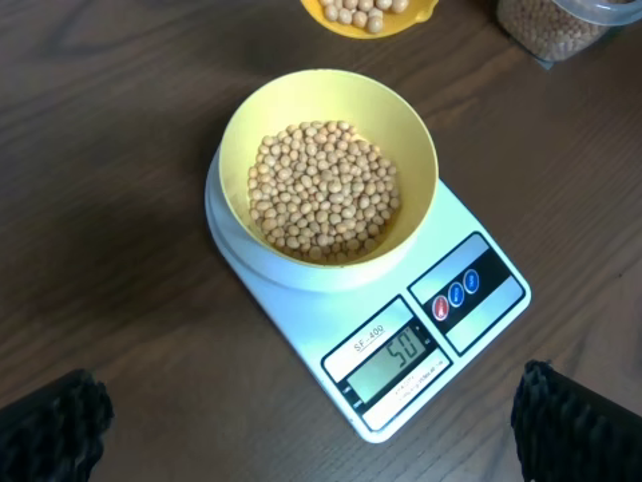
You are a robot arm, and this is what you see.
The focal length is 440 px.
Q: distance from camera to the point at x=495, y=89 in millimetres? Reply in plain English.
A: 370 millimeters from the camera.
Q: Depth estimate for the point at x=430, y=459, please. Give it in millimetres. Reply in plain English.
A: 269 millimeters or so.
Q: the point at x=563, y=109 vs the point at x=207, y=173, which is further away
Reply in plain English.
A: The point at x=563, y=109 is further away.
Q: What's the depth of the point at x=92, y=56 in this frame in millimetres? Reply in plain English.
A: 338 millimeters from the camera.
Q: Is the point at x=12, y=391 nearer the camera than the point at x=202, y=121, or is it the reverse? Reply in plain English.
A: Pretty sure it's the point at x=12, y=391.
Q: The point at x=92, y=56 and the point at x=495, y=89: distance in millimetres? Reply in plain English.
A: Looks like 331 millimeters.
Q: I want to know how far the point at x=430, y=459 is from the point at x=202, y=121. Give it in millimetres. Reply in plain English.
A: About 284 millimeters apart.
